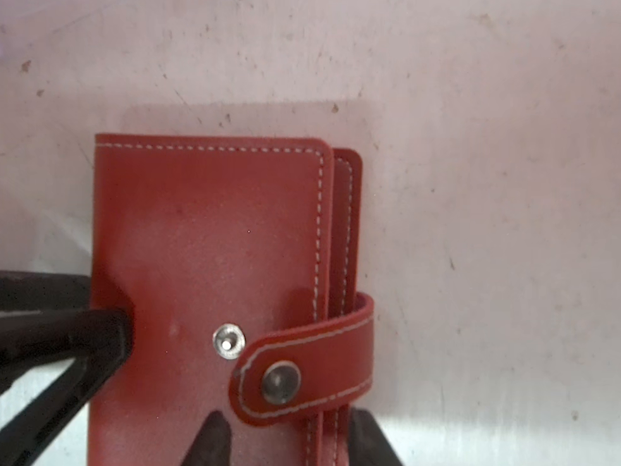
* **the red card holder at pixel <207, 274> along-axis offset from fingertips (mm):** 35
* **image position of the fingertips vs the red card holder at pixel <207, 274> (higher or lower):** lower
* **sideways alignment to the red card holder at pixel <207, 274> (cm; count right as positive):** -2.0
